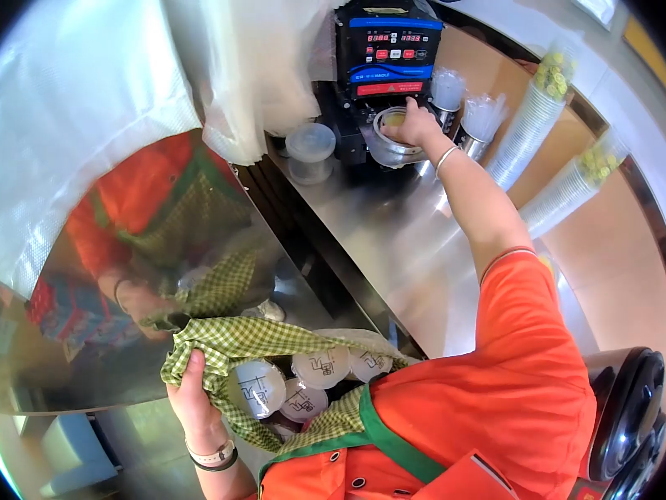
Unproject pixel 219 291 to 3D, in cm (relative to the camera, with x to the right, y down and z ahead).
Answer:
(-13.9, 4.9, 28.8)

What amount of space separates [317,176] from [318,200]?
0.280 feet

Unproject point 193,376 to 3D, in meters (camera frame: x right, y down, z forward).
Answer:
(-0.145, 0.131, 0.213)

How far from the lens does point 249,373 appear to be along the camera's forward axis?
0.318 metres

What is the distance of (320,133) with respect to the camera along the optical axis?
1.844 feet

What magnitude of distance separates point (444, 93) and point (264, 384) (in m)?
0.698

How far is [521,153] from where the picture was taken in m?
0.438

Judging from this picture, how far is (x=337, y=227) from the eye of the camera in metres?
0.798

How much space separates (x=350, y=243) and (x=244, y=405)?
620 mm

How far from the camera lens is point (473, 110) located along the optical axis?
45.0 centimetres

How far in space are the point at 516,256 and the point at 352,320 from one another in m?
1.045

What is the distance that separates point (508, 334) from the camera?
185mm

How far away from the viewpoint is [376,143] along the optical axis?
0.489m

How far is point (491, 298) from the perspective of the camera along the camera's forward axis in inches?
8.61

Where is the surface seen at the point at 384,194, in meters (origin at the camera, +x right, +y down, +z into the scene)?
(0.147, -0.160, 0.712)

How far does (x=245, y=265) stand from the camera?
35.0cm
